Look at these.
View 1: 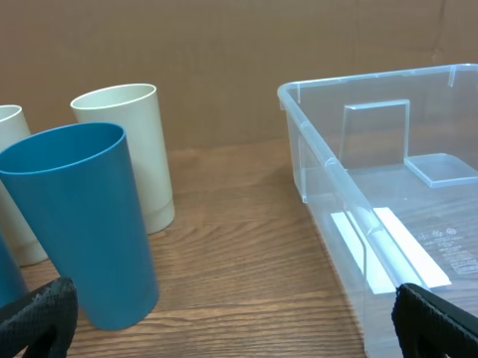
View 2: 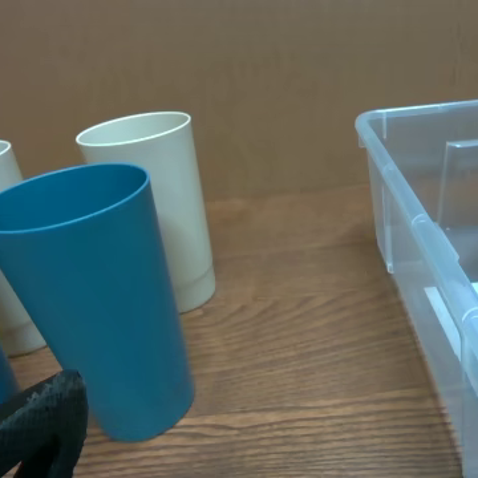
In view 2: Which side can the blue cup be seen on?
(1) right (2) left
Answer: 2
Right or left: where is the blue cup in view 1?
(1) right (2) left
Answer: 2
